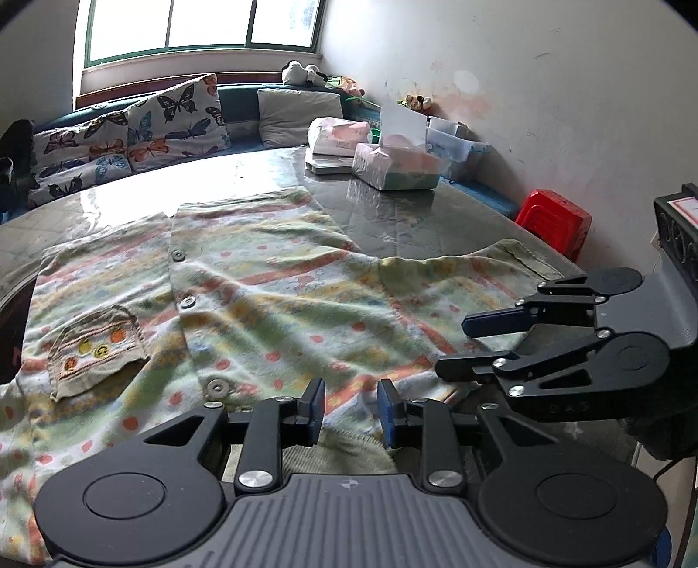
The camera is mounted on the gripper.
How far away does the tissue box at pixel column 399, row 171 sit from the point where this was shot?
approximately 17.9 in
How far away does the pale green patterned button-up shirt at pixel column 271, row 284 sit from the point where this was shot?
approximately 10.1 in
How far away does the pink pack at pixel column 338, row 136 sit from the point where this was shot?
approximately 22.3 in
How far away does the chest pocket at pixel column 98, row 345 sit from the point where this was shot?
approximately 7.2 in
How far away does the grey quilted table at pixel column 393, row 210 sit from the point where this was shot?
approximately 16.7 in
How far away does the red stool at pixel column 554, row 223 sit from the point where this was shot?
approximately 47.2 in
